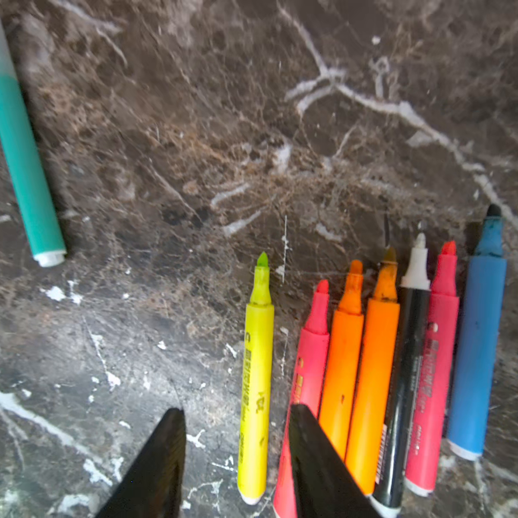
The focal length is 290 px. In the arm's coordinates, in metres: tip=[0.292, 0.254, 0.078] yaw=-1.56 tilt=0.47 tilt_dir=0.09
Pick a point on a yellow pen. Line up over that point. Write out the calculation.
Yellow pen: pixel (255, 381)
Where the gripper would land: (242, 361)
Offset right in the picture ≈ 0.007 m
Offset up in the picture ≈ -0.009 m
Picture right, in the arm's axes = (cos(yaw), sin(yaw)) = (cos(-1.56), sin(-1.56)) = (0.011, -1.000)
Picture up, in the arm's axes = (-sin(yaw), cos(yaw)) = (1.000, 0.011)
Move = offset right × picture right + offset up × picture up = 0.007 × (0.011, -1.000) + (-0.009) × (1.000, 0.011) = (-0.009, -0.007) m
New position = tip + move = (0.292, 0.254) + (-0.009, -0.007) = (0.283, 0.247) m
Length of the move = √((-0.009)² + (-0.007)²) = 0.011 m
Already lined up (within 0.02 m)? 0.011 < 0.02, so yes
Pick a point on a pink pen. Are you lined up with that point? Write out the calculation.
Pink pen: pixel (435, 372)
Where the gripper would land: (242, 361)
Offset right in the picture ≈ 0.098 m
Offset up in the picture ≈ -0.002 m
Picture right, in the arm's axes = (cos(yaw), sin(yaw)) = (cos(-1.56), sin(-1.56)) = (0.011, -1.000)
Picture up, in the arm's axes = (-sin(yaw), cos(yaw)) = (1.000, 0.011)
Move = offset right × picture right + offset up × picture up = 0.098 × (0.011, -1.000) + (-0.002) × (1.000, 0.011) = (-0.001, -0.098) m
New position = tip + move = (0.292, 0.254) + (-0.001, -0.098) = (0.291, 0.156) m
Length of the move = √((-0.001)² + (-0.098)²) = 0.098 m
Lined up (within 0.02 m)? 0.098 ≥ 0.02, so no
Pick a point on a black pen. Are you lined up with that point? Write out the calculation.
Black pen: pixel (407, 381)
Where the gripper would land: (242, 361)
Offset right in the picture ≈ 0.084 m
Offset up in the picture ≈ -0.008 m
Picture right, in the arm's axes = (cos(yaw), sin(yaw)) = (cos(-1.56), sin(-1.56)) = (0.011, -1.000)
Picture up, in the arm's axes = (-sin(yaw), cos(yaw)) = (1.000, 0.011)
Move = offset right × picture right + offset up × picture up = 0.084 × (0.011, -1.000) + (-0.008) × (1.000, 0.011) = (-0.007, -0.084) m
New position = tip + move = (0.292, 0.254) + (-0.007, -0.084) = (0.285, 0.170) m
Length of the move = √((-0.007)² + (-0.084)²) = 0.084 m
Lined up (within 0.02 m)? 0.084 ≥ 0.02, so no
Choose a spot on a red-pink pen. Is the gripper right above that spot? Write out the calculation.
Red-pink pen: pixel (309, 359)
Where the gripper would land: (242, 361)
Offset right in the picture ≈ 0.035 m
Offset up in the picture ≈ 0.002 m
Picture right, in the arm's axes = (cos(yaw), sin(yaw)) = (cos(-1.56), sin(-1.56)) = (0.011, -1.000)
Picture up, in the arm's axes = (-sin(yaw), cos(yaw)) = (1.000, 0.011)
Move = offset right × picture right + offset up × picture up = 0.035 × (0.011, -1.000) + 0.002 × (1.000, 0.011) = (0.002, -0.035) m
New position = tip + move = (0.292, 0.254) + (0.002, -0.035) = (0.294, 0.219) m
Length of the move = √(0.002² + (-0.035)²) = 0.035 m
Lined up (within 0.02 m)? 0.035 ≥ 0.02, so no
